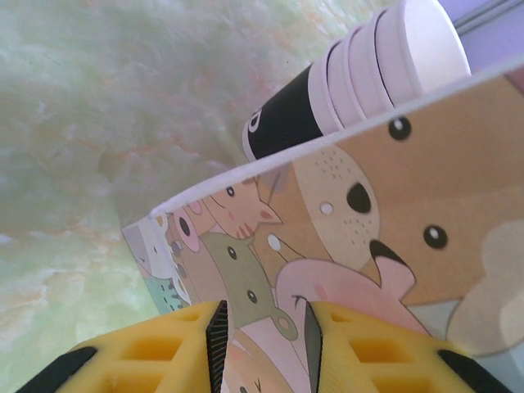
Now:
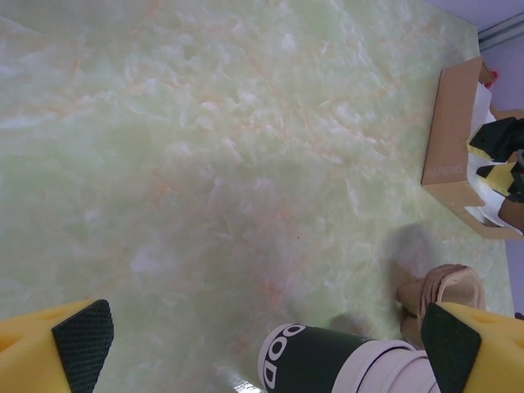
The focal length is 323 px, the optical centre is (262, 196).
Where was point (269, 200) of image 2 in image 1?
[265, 20]
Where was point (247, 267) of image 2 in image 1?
[242, 53]
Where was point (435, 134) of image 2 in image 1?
hidden
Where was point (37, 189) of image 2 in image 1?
out of view
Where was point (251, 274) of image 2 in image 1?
[245, 61]
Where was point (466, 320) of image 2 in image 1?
on the gripper
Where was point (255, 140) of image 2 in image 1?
out of view
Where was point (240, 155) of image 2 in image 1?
out of view
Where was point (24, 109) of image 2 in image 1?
out of view
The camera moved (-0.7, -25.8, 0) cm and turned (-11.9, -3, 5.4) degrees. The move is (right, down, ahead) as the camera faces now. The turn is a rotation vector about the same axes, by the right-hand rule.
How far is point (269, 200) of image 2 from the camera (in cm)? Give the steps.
In image 1: (265, 20)
Lens distortion: small
Corrected for the turn = (265, 20) rotated by (11.9, 3, -5.4) degrees = (261, -80)
Parallax in y = -80 - 200 = -280 px
Pixels from centre = -80 - 196 = -276 px
Depth = (focal length × move down - pixels from centre × move ahead) / parallax = (323 × (-25.8) - (-276) × 0) / (-280) = (-8333.4 - 0) / (-280) = -8333.4 / (-280) = 29.8 cm
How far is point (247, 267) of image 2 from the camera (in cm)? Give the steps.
In image 1: (242, 53)
Lens distortion: small
Corrected for the turn = (242, 53) rotated by (11.9, 3, -5.4) degrees = (239, -34)
Parallax in y = -34 - 267 = -301 px
Pixels from centre = -34 - 196 = -230 px
Depth = (focal length × move down - pixels from centre × move ahead) / parallax = (323 × (-25.8) - (-230) × 0) / (-301) = (-8333.4 - 0) / (-301) = -8333.4 / (-301) = 27.7 cm
